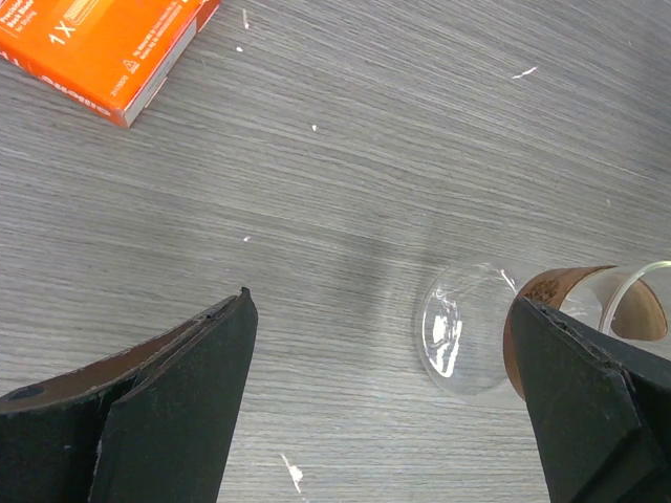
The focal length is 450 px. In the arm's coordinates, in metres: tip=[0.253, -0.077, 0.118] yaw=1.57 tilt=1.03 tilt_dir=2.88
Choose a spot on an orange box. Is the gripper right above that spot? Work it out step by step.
Orange box: at (100, 47)
Where the gripper would land: (310, 305)
Gap right in the picture ≈ -0.101 m
Gap up in the picture ≈ 0.112 m
Picture right, in the arm's axes = (cos(yaw), sin(yaw)) = (cos(1.57), sin(1.57)) = (0.001, 1.000)
Picture up, in the arm's axes = (-sin(yaw), cos(yaw)) = (-1.000, 0.001)
Move = gap right × picture right + gap up × picture up = -0.101 × (0.001, 1.000) + 0.112 × (-1.000, 0.001) = (-0.112, -0.101) m
Target = tip + move = (0.253, -0.077) + (-0.112, -0.101) = (0.141, -0.178) m
Length of the move = √((-0.112)² + (-0.101)²) = 0.151 m
Lined up (within 0.02 m)? 0.151 ≥ 0.02, so no
